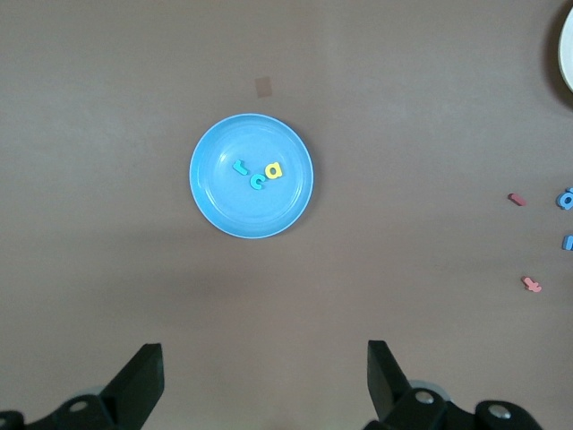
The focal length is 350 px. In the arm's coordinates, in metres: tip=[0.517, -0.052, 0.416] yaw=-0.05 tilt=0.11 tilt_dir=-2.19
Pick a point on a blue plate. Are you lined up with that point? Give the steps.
Blue plate: pixel (215, 180)
Going straight down, the gripper lands at: (297, 212)
Offset right in the picture ≈ -0.135 m
Offset up in the picture ≈ 0.053 m
Picture right, in the arm's axes = (cos(yaw), sin(yaw)) = (cos(-0.05), sin(-0.05)) = (0.999, -0.050)
Picture up, in the arm's axes = (-sin(yaw), cos(yaw)) = (0.050, 0.999)
Move = offset right × picture right + offset up × picture up = -0.135 × (0.999, -0.050) + 0.053 × (0.050, 0.999) = (-0.132, 0.060) m
New position = tip + move = (0.517, -0.052) + (-0.132, 0.060) = (0.385, 0.008) m
Length of the move = √((-0.132)² + 0.060²) = 0.145 m
Lined up (within 0.02 m)? 0.145 ≥ 0.02, so no
